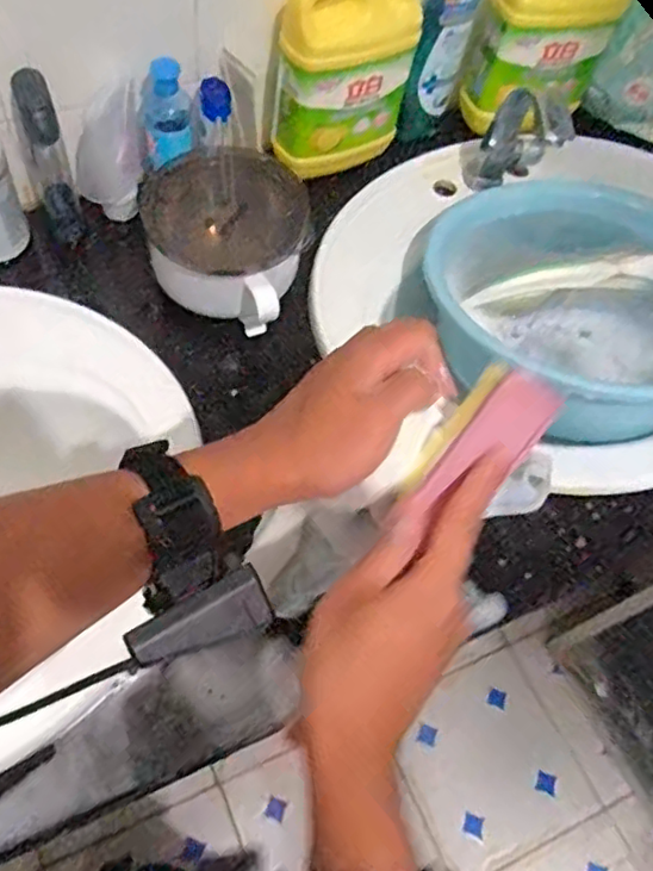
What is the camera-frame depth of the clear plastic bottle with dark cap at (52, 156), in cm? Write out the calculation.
Opposite edges: (23, 68), (70, 247)
Physical size parallel to the image plane ≈ 18.1 cm
Size in pixels = √((70 - 23)² + (247 - 68)²) = 185 px
Focal length ≈ 700 px
Depth = focal length · physical size / size in pixels = 700 · 18.1 / 185 = 68.5 cm
